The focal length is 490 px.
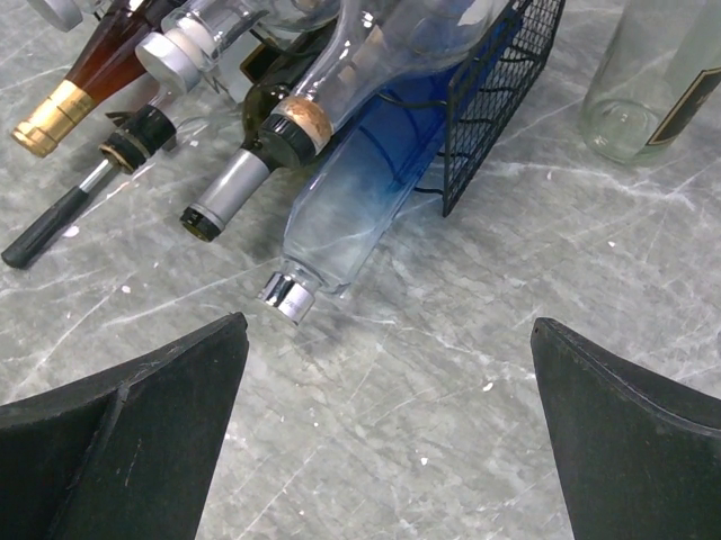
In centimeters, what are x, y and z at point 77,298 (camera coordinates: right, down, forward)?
(-22.3, 2.3, 40.7)

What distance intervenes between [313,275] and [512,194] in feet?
0.615

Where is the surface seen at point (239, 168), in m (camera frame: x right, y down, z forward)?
(-0.086, -0.073, 0.359)

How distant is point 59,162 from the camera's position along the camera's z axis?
1.512 feet

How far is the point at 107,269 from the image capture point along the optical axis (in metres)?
0.414

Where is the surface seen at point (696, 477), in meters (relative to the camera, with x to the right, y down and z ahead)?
(0.044, 0.027, 0.060)

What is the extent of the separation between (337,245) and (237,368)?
0.569 ft

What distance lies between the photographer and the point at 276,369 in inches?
14.42

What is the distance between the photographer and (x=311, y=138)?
0.238 metres

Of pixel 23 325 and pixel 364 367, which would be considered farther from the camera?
pixel 23 325

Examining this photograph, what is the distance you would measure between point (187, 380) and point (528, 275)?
0.308m

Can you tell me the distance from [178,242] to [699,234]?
42.3cm

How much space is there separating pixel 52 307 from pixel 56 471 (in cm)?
38.7

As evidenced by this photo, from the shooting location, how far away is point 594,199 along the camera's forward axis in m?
0.389

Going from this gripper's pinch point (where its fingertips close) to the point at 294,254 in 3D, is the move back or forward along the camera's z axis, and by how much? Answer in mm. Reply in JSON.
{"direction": "forward", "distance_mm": 166}

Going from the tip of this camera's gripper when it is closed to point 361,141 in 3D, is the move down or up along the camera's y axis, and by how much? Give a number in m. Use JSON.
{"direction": "up", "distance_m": 0.107}

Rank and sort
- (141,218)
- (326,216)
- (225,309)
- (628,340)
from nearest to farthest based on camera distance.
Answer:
(326,216) → (628,340) → (225,309) → (141,218)

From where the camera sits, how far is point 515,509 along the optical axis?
312mm

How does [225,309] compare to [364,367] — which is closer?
[364,367]

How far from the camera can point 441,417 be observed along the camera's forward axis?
34.0cm

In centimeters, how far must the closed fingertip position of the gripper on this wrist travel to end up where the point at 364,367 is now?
21.7

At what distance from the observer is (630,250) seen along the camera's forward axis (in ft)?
1.211

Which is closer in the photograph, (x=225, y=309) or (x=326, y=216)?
(x=326, y=216)

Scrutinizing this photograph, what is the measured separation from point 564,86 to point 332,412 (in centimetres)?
35.3

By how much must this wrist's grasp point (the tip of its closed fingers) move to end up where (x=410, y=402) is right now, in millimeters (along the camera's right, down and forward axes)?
(28, 76, 197)

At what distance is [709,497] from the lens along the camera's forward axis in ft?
0.188

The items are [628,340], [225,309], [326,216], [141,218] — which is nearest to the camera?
[326,216]
